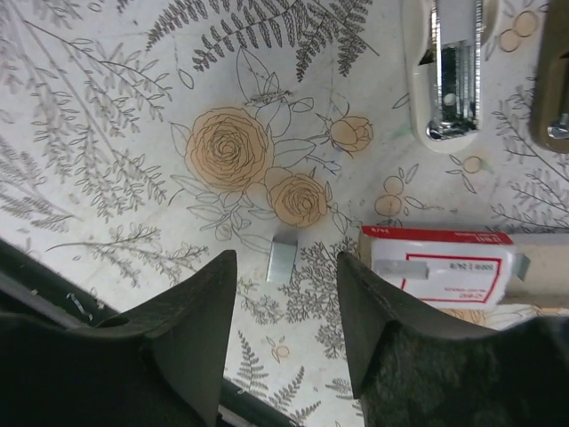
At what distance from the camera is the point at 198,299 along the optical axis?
0.092m

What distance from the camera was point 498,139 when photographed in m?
0.154

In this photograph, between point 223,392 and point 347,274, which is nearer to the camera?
point 347,274

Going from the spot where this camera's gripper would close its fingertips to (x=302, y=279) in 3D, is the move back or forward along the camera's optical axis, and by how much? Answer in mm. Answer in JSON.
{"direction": "forward", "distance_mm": 33}

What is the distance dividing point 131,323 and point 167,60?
12.1 cm

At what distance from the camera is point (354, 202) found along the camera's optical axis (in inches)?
6.59

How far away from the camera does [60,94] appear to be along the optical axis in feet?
0.517

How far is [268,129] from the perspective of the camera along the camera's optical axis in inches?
6.23

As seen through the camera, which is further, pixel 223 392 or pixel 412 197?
pixel 223 392

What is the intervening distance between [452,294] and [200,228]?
4.97 inches

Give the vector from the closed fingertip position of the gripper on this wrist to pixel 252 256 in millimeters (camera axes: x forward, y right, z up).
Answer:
(30, -18, -2)

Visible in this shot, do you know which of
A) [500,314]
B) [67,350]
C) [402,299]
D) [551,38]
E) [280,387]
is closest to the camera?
[67,350]

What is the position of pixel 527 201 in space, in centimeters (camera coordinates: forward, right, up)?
(16.3, 11.4, 0.8)

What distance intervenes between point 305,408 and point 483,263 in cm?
13.6

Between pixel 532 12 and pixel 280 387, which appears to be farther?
pixel 280 387

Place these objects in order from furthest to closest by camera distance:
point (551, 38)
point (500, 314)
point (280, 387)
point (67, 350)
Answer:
1. point (280, 387)
2. point (500, 314)
3. point (551, 38)
4. point (67, 350)

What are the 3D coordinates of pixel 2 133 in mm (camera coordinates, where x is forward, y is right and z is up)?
(165, -137, 40)

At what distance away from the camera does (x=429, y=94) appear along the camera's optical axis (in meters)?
0.138

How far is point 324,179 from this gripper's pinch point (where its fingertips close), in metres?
0.044

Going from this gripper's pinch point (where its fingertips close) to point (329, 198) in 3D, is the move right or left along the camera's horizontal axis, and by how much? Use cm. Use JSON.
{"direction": "right", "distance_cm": 2.1}

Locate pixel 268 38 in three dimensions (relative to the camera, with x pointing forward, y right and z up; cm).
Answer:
(14.6, -0.8, 7.5)

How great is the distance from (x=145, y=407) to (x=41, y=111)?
0.157m

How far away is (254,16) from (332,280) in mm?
128

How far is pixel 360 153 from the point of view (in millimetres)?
160

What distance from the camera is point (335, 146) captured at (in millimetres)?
159

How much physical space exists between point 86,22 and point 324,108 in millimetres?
108

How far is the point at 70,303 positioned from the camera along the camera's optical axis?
0.646 feet
